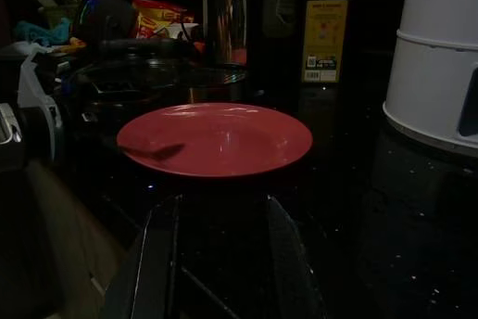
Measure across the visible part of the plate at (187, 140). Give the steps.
Physical size ≈ 21.0 cm
Opposite edges: (116, 140), (312, 140)
Size in the image = 312 − 116 = 196 px
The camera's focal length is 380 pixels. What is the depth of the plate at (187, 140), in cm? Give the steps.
Distance = focal length × physical size ÷ size in the image = 380 × 21.0 ÷ 196 = 40.7 cm
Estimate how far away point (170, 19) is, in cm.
92.5
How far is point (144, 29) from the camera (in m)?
0.935
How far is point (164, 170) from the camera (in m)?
0.347
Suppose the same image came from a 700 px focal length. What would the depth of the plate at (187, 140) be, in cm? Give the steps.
Distance = focal length × physical size ÷ size in the image = 700 × 21.0 ÷ 196 = 75.0 cm
